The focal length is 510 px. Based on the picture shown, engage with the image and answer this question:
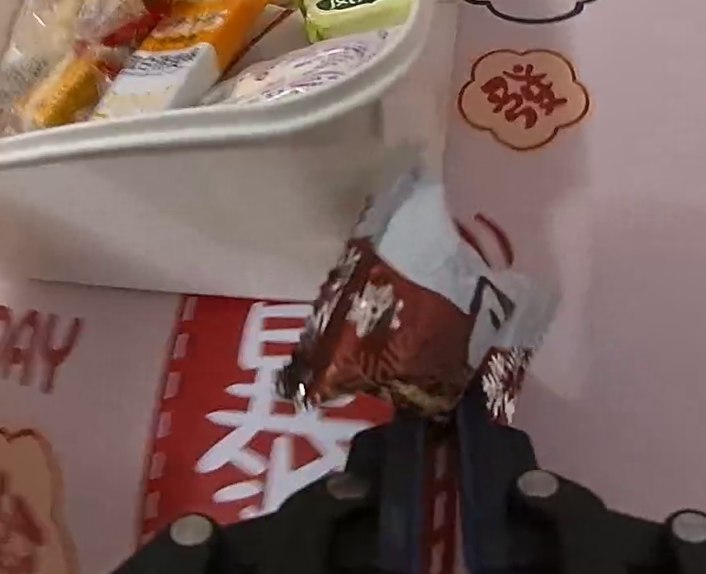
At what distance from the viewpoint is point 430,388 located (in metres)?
0.09

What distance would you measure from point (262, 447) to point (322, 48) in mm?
120

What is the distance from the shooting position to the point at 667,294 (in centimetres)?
12.6

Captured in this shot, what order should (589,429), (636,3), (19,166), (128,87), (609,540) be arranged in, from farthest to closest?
(636,3), (128,87), (589,429), (19,166), (609,540)

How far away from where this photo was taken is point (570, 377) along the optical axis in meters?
0.12

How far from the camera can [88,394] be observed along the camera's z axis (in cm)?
16.1

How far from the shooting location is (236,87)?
0.479ft

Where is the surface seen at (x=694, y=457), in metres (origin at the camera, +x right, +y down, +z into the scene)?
(0.088, 0.048, 0.106)

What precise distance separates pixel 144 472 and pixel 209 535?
0.09m

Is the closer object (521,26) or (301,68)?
(301,68)

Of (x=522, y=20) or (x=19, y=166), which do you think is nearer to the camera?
(x=19, y=166)

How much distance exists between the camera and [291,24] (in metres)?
0.21

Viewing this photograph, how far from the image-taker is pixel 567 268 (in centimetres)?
13.8

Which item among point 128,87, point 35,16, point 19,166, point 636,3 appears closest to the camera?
point 19,166

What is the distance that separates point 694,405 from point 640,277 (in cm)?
4.2

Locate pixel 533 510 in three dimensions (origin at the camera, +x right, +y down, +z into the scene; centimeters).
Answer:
(2.7, 3.6, 7.1)

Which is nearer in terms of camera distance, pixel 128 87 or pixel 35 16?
pixel 128 87

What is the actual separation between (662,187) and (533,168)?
0.147ft

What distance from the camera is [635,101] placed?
0.518 feet

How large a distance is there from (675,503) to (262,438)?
4.51 inches

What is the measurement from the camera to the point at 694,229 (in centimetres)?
13.2

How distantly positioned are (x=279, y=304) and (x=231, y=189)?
6.8 centimetres

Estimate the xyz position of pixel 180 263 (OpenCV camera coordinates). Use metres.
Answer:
(-0.049, -0.006, 0.136)
